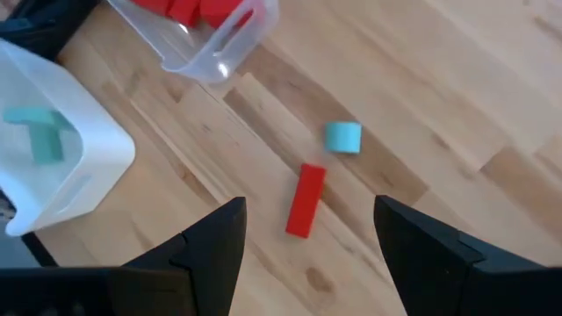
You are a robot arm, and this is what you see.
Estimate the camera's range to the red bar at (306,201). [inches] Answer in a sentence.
That's 12 inches.

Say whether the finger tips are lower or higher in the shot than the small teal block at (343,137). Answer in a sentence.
In the shot, the finger tips appear lower than the small teal block at (343,137).

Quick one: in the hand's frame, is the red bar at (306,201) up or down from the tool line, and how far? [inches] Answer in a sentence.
The gripper should go 4 inches down.

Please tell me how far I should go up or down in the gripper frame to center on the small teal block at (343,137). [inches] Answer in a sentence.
Move 1 inch down.

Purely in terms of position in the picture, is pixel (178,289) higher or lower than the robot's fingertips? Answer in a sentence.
Pixel (178,289) is lower in the picture.

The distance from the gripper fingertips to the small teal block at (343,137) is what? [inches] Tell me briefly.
roughly 8 inches

